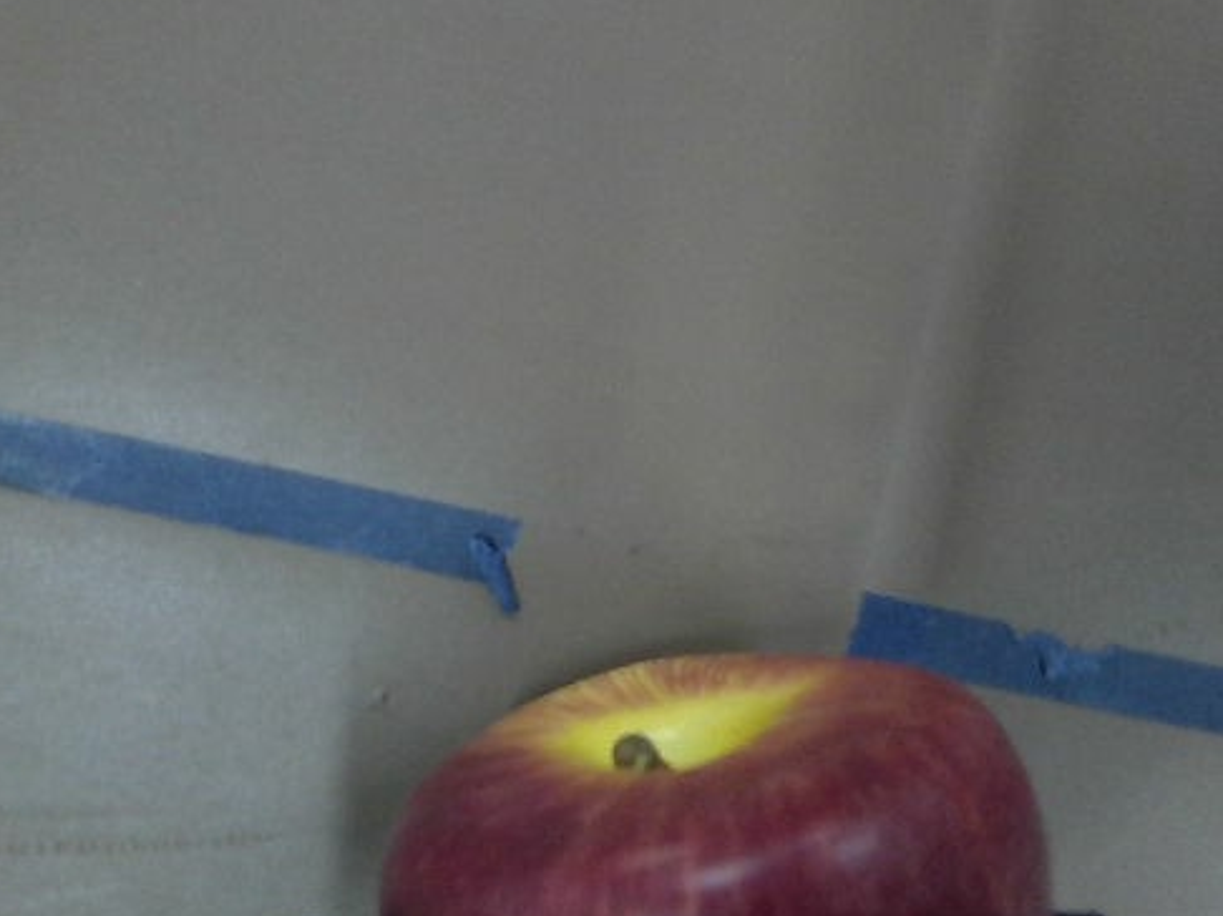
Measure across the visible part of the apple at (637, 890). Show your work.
Real size ≈ 7.8 cm
Edges: (383, 890), (1048, 890)
Size in pixels = 1048 - 383 = 665 px
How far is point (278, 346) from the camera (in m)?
0.162
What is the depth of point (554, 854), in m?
0.125
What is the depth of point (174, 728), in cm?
16.6
